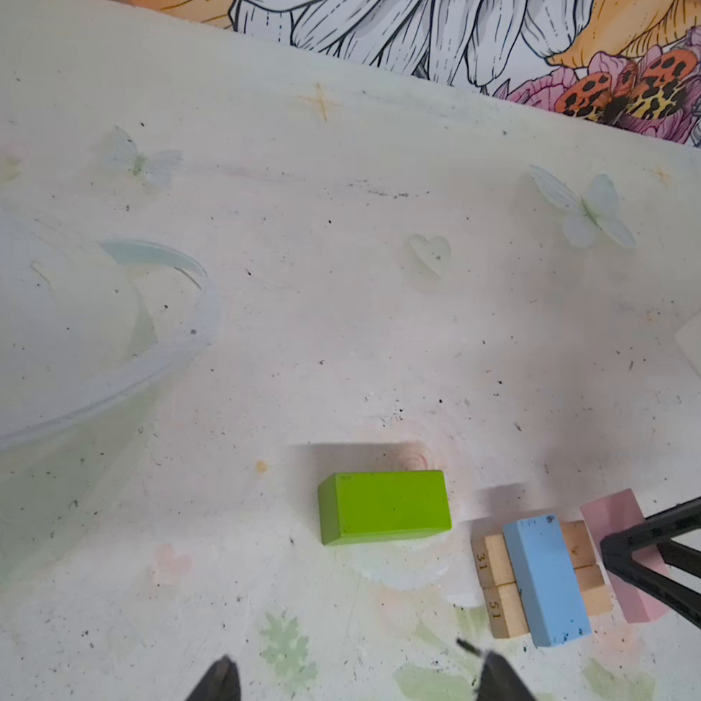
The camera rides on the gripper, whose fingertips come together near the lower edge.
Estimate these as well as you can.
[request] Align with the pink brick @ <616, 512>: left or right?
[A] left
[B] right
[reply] B
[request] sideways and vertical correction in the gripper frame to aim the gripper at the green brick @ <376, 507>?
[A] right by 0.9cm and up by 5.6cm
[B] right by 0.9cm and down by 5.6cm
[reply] B
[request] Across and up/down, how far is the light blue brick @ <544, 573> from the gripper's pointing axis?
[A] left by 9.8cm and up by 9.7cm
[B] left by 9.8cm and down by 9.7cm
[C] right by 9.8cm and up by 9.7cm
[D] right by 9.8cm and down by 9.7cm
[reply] D
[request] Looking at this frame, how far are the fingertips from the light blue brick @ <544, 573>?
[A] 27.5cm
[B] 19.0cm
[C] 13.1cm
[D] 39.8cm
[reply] B
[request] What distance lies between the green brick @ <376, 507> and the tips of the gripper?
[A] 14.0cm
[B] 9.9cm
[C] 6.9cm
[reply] A
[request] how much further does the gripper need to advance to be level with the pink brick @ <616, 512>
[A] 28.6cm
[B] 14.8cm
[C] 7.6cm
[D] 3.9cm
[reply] B
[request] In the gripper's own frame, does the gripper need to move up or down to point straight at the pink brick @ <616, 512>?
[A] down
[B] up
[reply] A
